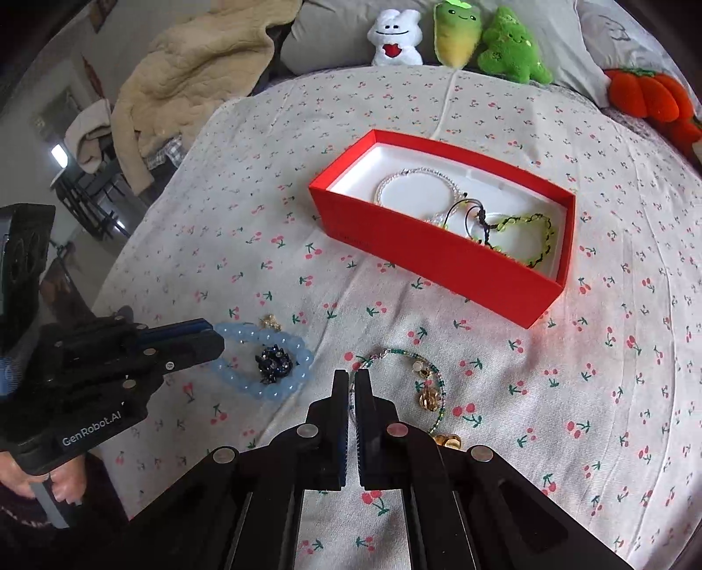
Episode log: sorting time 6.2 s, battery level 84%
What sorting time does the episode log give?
6.2 s
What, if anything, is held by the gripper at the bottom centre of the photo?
Nothing clearly visible; its jaws are near a bracelet
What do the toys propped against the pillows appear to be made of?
They appear to be made of soft plush fabric.
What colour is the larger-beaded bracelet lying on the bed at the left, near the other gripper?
The bracelet is light blue.
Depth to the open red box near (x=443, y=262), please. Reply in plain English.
15.9 centimeters.
